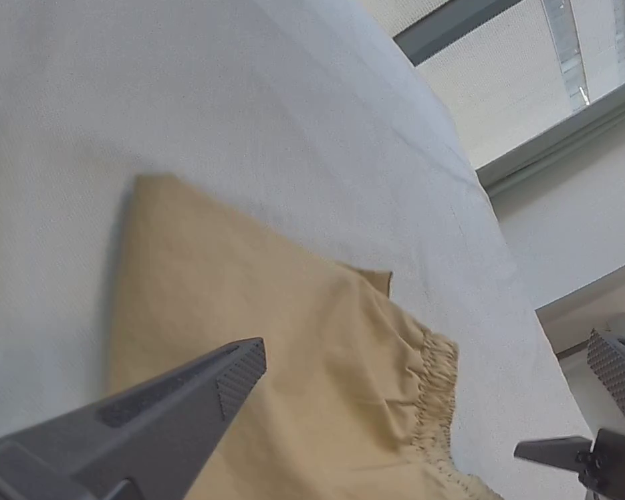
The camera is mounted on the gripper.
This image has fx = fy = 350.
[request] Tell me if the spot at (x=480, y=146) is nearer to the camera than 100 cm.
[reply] No.
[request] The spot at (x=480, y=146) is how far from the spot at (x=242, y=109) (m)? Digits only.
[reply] 1.813
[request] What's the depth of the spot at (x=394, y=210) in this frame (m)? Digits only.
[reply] 0.442
